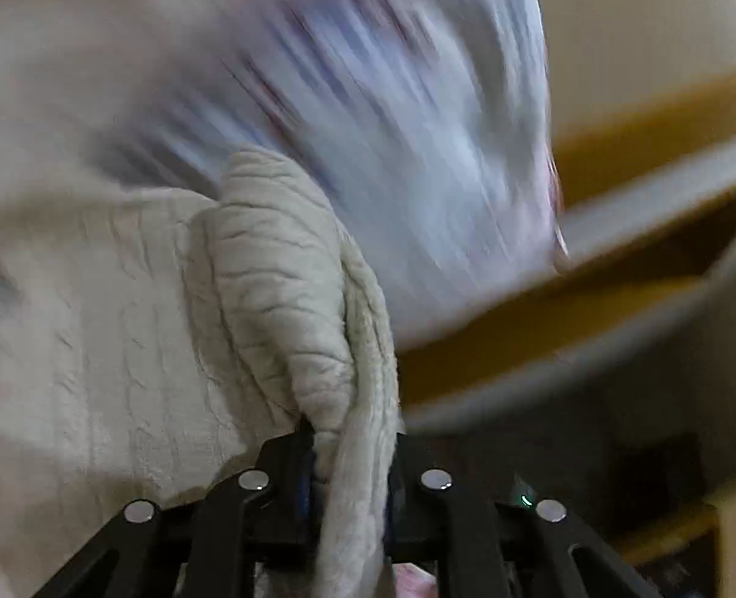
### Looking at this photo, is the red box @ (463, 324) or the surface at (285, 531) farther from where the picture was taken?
No red box visible

### Find the sweater and give the pixel.
(286, 297)

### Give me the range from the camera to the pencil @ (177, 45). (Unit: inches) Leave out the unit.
No pencil visible

